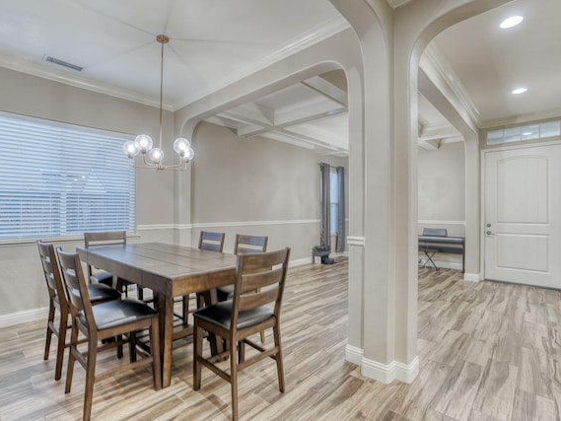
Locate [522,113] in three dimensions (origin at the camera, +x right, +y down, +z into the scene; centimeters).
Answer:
(372, -149, 488)

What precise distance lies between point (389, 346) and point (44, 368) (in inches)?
100

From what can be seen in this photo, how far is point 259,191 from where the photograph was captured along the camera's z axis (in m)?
5.83

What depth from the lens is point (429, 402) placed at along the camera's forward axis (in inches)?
77.0

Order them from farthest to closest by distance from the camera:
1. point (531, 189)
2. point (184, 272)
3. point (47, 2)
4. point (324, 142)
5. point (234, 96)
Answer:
point (324, 142), point (531, 189), point (234, 96), point (47, 2), point (184, 272)

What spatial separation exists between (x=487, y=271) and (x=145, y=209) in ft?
18.4

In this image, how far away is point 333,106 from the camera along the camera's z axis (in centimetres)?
422

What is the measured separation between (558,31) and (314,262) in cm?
524

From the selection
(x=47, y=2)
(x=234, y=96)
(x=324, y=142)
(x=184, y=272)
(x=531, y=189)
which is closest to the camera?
(x=184, y=272)

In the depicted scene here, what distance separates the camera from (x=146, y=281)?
194 centimetres

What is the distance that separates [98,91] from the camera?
367cm

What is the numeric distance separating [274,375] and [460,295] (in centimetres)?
341

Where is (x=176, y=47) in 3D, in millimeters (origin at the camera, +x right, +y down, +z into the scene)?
(-994, -1560, 2920)

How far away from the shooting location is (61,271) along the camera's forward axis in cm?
205

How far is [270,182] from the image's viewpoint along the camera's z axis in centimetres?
604

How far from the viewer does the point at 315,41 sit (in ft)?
8.75

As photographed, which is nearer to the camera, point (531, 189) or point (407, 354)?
point (407, 354)

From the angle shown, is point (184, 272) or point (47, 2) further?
point (47, 2)

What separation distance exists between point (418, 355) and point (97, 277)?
10.1 ft

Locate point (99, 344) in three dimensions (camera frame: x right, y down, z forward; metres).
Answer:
(-1.59, 1.17, 2.65)

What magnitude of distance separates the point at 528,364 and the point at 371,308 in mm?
1406

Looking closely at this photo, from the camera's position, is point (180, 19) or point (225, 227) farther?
point (225, 227)

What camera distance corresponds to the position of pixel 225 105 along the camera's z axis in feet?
11.9
